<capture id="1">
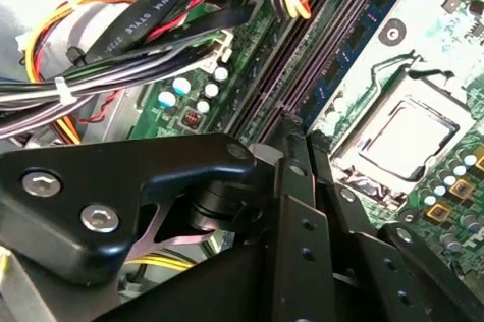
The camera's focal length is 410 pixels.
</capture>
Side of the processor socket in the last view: right.
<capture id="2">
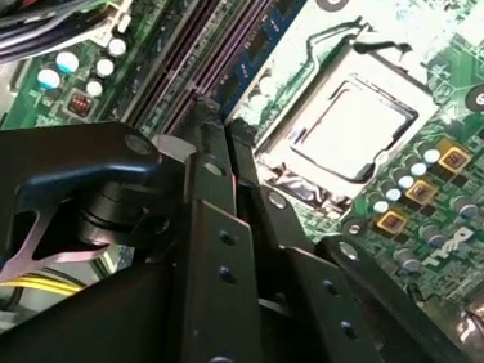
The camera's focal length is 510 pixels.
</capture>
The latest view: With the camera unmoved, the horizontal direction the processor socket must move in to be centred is left.
